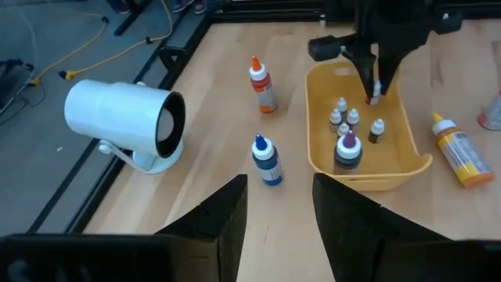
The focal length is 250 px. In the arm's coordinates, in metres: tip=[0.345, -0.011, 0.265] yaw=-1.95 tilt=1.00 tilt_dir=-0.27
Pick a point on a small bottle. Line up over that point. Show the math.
Small bottle: pixel (466, 163)
Going straight down, the gripper lands: below the picture
Error right in the picture ≈ 0.233 m
Error up in the picture ≈ 0.126 m
Picture right, in the arm's axes = (cos(yaw), sin(yaw)) = (cos(-1.95), sin(-1.95)) = (-0.370, -0.929)
Picture up, in the arm's axes = (-sin(yaw), cos(yaw)) = (0.929, -0.370)
Move = error right × picture right + error up × picture up = 0.233 × (-0.370, -0.929) + 0.126 × (0.929, -0.370) = (0.031, -0.263) m
Goal = tip + move = (0.345, -0.011) + (0.031, -0.263) = (0.376, -0.274) m
Length of the move = √(0.031² + (-0.263)²) = 0.265 m
Lined up before moving (within 0.02 m)? 0.265 ≥ 0.02, so no
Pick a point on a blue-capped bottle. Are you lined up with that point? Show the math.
Blue-capped bottle: pixel (264, 153)
Going straight down, the gripper lands: below the picture
Error right in the picture ≈ -0.026 m
Error up in the picture ≈ 0.138 m
Picture right, in the arm's axes = (cos(yaw), sin(yaw)) = (cos(-1.95), sin(-1.95)) = (-0.370, -0.929)
Picture up, in the arm's axes = (-sin(yaw), cos(yaw)) = (0.929, -0.370)
Move = error right × picture right + error up × picture up = -0.026 × (-0.370, -0.929) + 0.138 × (0.929, -0.370) = (0.138, -0.027) m
Goal = tip + move = (0.345, -0.011) + (0.138, -0.027) = (0.483, -0.038) m
Length of the move = √(0.138² + (-0.027)²) = 0.141 m
Lined up (within 0.02 m)? 0.141 ≥ 0.02, so no
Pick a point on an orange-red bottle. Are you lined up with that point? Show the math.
Orange-red bottle: pixel (260, 75)
Going straight down, the gripper lands: below the picture
Error right in the picture ≈ -0.029 m
Error up in the picture ≈ 0.291 m
Picture right, in the arm's axes = (cos(yaw), sin(yaw)) = (cos(-1.95), sin(-1.95)) = (-0.370, -0.929)
Picture up, in the arm's axes = (-sin(yaw), cos(yaw)) = (0.929, -0.370)
Move = error right × picture right + error up × picture up = -0.029 × (-0.370, -0.929) + 0.291 × (0.929, -0.370) = (0.281, -0.081) m
Goal = tip + move = (0.345, -0.011) + (0.281, -0.081) = (0.626, -0.092) m
Length of the move = √(0.281² + (-0.081)²) = 0.292 m
Lined up (within 0.02 m)? 0.292 ≥ 0.02, so no
